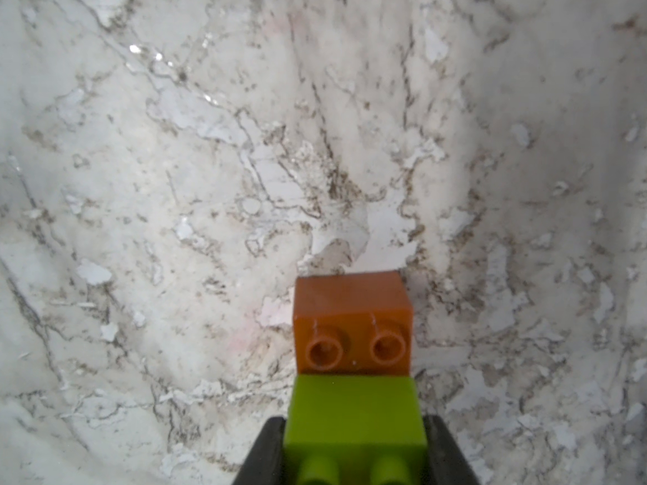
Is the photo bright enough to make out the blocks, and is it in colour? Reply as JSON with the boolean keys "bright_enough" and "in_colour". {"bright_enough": true, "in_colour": true}
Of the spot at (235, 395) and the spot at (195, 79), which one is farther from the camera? The spot at (235, 395) is further.
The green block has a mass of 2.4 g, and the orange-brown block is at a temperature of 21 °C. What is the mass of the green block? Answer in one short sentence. The green block has a mass of 2.4 g.
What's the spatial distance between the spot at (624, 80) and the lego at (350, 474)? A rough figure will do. Roughly 12 cm.
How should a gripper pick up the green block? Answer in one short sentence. Grip it firmly by two opposite flat sides and keep it level while lifting.
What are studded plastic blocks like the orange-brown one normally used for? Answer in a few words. Building toy structures
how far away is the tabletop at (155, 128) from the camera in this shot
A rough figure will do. Approximately 10 cm.
